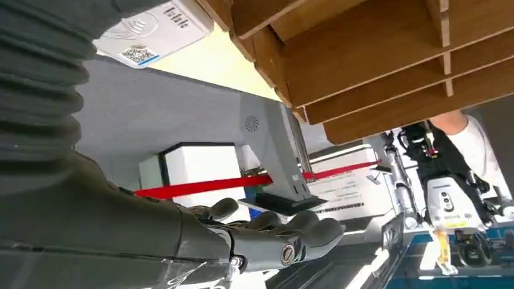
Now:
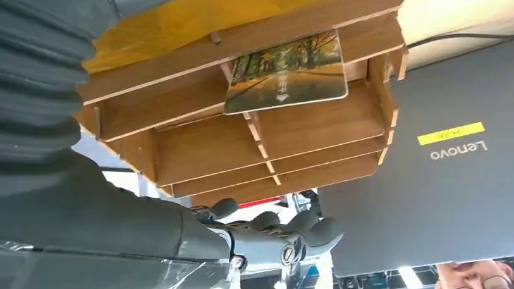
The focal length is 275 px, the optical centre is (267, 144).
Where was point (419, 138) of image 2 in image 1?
out of view
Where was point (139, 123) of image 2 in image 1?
[281, 2]
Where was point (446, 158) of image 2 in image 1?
out of view
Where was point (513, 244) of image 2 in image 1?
out of view
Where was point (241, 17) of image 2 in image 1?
out of view
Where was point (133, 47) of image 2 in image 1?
out of view
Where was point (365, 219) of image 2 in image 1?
out of view
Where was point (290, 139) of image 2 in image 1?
[486, 11]
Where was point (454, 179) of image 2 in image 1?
out of view
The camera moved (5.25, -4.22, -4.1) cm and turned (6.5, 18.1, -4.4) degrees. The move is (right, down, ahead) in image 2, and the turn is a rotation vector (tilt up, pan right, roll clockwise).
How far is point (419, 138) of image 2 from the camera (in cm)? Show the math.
In image 1: out of view, so can't triangulate
Depth: about 34.2 cm
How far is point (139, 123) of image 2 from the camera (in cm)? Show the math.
In image 1: (281, 2)
Lens distortion: small
Without the rotation = (281, 2) rotated by (-6.5, -18.1, 4.4) degrees = (204, 34)
Shift in y = 34 - 123 = -89 px
Pixels from centre = 34 - 144 = -110 px
Depth = (focal length * move down - pixels from centre * move ahead) / shift = (275 * (-4.22) - (-110) * (-4.1)) / (-89) = (-1160.5 - 451) / (-89) = -1611.5 / (-89) = 18.1 cm
